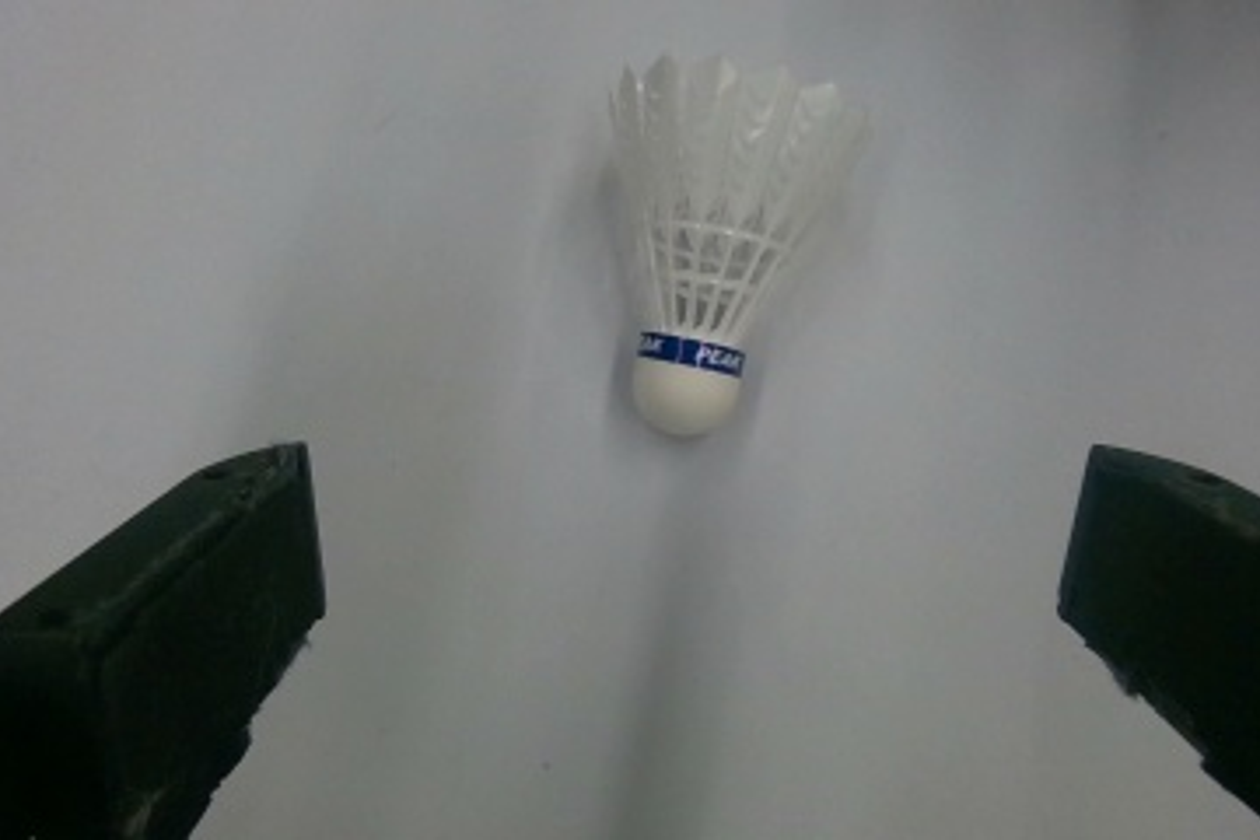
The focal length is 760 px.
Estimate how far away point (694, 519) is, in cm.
19.6
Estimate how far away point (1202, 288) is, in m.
0.198
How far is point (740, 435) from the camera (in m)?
0.201
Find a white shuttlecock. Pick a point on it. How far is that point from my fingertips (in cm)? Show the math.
Where the fingertips would meet: pixel (687, 470), depth ~ 11.4 cm
White shuttlecock: pixel (740, 145), depth ~ 16.4 cm
Forward = object depth - fingertip depth = 16.4 - 11.4 = 5.0 cm
Right of the fingertips ~ 1.6 cm
Down from the fingertips ~ -6.7 cm
Straight-line distance = sqrt(forward**2 + right**2 + down**2) = sqrt(5.0**2 + 1.6**2 + (-6.7)**2) = 8.5 cm
